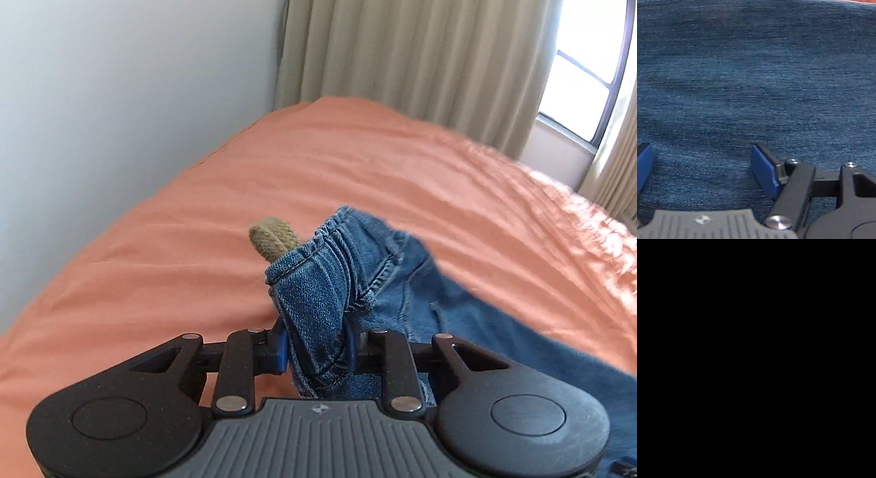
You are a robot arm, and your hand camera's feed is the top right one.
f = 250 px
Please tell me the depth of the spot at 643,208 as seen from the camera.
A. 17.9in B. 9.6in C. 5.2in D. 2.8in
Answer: C.
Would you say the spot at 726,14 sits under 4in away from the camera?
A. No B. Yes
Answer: A.
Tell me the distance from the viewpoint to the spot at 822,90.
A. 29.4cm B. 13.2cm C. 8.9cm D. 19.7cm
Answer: D.
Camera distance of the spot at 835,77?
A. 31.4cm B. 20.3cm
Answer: B.
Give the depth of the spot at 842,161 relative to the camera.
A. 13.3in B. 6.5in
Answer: B.
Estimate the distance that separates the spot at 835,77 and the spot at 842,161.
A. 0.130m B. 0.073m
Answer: B.
